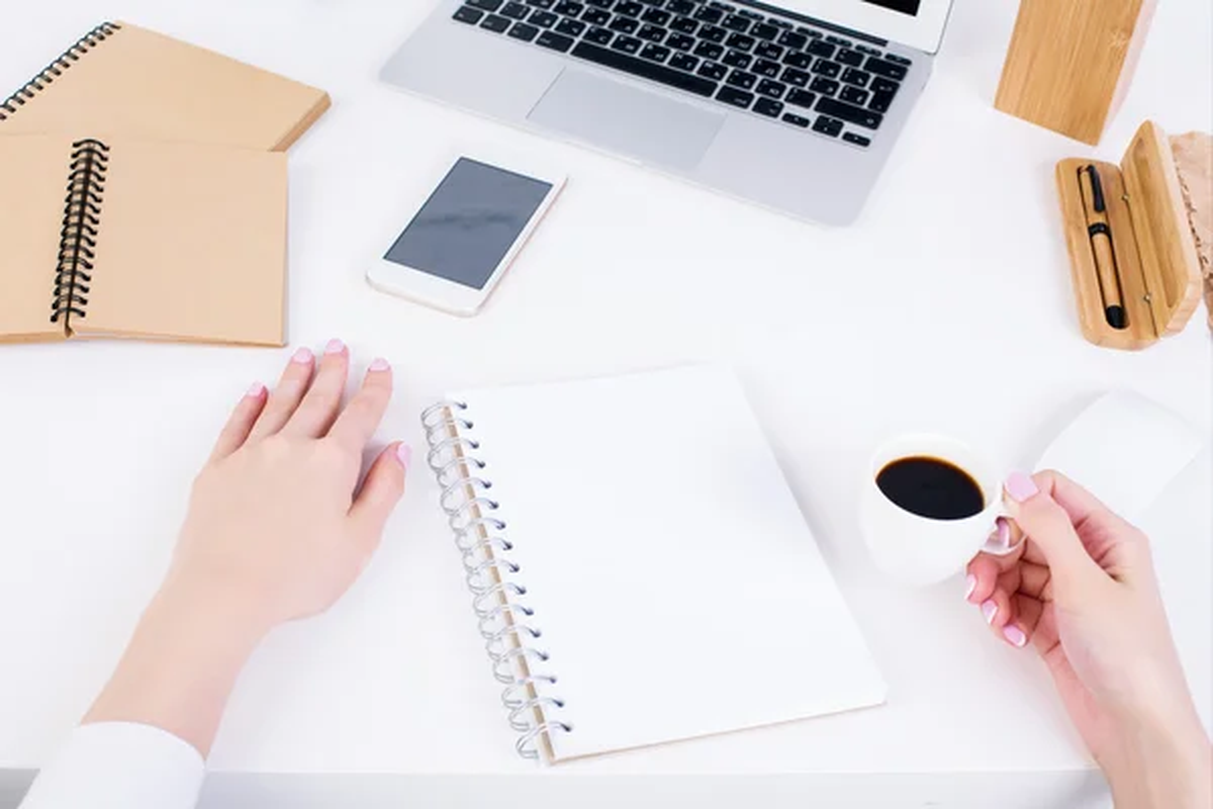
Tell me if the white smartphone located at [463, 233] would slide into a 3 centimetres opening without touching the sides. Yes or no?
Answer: No
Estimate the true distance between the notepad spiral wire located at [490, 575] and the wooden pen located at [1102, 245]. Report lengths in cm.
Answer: 39.6 centimetres
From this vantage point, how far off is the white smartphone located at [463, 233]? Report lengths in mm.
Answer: 1039 millimetres
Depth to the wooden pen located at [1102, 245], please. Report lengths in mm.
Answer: 1045 millimetres
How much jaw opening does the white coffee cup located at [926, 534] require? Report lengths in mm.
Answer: 69 millimetres
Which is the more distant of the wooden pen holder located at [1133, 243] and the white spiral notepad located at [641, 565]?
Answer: The wooden pen holder
